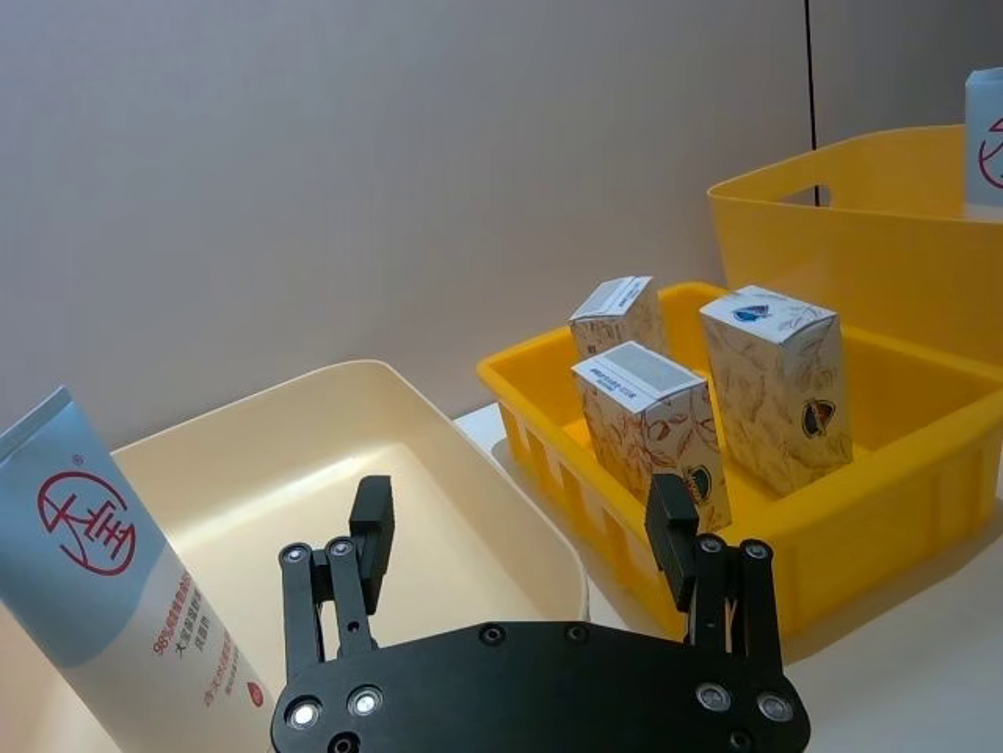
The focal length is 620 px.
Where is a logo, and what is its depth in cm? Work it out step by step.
Position in the image: (82, 510)
Opposite edges: (48, 480), (130, 562)
Size in pixels = √((130 - 48)² + (562 - 480)²) = 116 px
True size ≈ 3.7 cm
Distance from the camera = focal length × true size / size in pixels = 620 × 3.7 / 116 = 19.8 cm
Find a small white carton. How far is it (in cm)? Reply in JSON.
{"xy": [774, 345], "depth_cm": 27.3}
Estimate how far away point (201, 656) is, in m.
0.22
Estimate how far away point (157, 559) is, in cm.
22.1
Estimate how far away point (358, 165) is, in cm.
42.8
